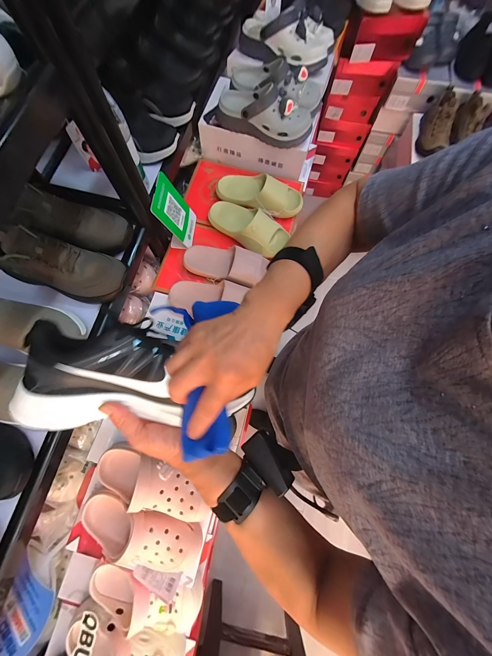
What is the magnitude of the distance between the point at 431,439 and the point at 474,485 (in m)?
0.027

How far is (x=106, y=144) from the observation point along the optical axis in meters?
0.391

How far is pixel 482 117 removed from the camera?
844 millimetres

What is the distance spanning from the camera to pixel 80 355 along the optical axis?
0.260 metres

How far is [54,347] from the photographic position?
262mm

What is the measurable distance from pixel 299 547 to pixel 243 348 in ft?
0.739

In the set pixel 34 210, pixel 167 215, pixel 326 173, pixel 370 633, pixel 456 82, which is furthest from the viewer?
pixel 326 173

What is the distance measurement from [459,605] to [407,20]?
4.856 feet

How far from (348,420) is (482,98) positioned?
1331mm

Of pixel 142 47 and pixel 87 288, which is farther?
pixel 142 47

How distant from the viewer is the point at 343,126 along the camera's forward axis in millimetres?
1160

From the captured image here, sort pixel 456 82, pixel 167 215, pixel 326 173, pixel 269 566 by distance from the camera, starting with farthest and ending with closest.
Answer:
pixel 326 173 → pixel 456 82 → pixel 167 215 → pixel 269 566

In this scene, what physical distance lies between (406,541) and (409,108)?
4.788ft

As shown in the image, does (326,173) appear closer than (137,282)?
No

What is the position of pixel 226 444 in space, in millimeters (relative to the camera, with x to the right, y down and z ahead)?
(-20, 120, 252)

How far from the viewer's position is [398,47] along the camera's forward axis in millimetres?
935

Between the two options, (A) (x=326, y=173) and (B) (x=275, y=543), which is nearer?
(B) (x=275, y=543)

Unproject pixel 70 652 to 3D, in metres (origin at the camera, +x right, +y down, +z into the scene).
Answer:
(-0.353, 0.654, 0.492)

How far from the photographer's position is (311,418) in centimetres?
22.3

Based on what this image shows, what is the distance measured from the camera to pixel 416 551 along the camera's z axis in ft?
0.437

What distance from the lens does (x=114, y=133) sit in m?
0.396

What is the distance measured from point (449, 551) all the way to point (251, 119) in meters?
0.842

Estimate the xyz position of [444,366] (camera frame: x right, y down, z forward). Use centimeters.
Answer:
(12.8, 2.5, 15.7)
